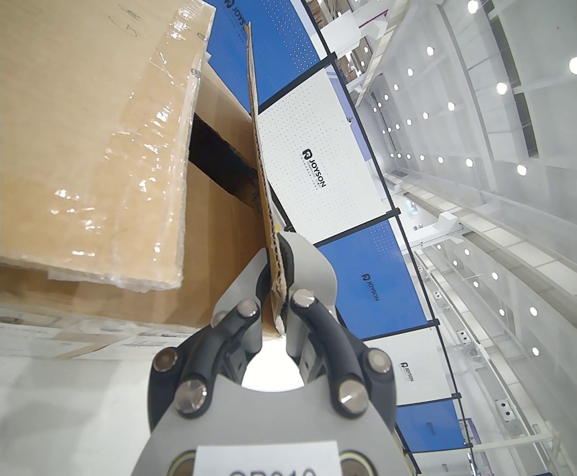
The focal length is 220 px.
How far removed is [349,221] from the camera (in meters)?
2.289

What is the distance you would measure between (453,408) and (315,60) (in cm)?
439.2

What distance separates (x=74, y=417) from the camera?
16.0 centimetres

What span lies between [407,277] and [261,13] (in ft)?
9.426

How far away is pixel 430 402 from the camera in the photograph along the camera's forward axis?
2820 mm

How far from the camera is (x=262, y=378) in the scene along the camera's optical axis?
1.183ft

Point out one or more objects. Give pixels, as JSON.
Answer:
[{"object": "cardboard box", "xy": [89, 134]}]

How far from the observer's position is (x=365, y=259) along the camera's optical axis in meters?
2.388

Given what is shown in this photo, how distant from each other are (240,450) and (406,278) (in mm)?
2685

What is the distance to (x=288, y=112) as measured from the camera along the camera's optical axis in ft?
6.755

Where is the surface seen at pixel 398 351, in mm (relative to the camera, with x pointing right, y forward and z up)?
(1431, 2710, -1447)

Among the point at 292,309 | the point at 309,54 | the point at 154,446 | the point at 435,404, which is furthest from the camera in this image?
the point at 435,404

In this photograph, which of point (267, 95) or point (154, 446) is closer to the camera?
point (154, 446)

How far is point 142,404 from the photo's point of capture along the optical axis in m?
0.208

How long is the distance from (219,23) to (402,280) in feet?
10.246

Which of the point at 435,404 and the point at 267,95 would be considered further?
the point at 435,404

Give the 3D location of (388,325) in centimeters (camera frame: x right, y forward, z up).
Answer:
(126.0, 262.3, -107.7)

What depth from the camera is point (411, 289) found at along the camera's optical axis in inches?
93.50
